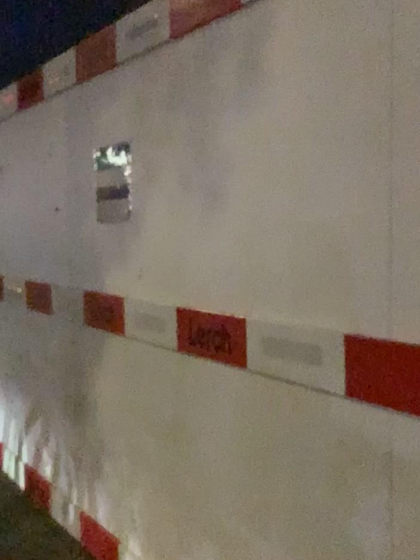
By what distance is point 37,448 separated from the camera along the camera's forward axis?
4865 millimetres

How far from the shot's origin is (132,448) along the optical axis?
12.1 feet

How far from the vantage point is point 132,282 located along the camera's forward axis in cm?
359

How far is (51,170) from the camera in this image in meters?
4.52

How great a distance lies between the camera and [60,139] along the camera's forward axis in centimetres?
440

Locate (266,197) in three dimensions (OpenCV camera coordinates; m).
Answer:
(0.15, -0.22, 2.60)

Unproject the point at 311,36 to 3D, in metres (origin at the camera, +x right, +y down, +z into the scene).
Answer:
(0.25, -0.59, 2.35)

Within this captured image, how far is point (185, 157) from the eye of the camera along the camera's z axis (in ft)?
10.2

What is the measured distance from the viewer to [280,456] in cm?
259

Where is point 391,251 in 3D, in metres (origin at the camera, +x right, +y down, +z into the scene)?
(0.40, -0.06, 2.08)

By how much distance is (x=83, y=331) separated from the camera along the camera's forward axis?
416 centimetres

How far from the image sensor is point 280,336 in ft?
8.39
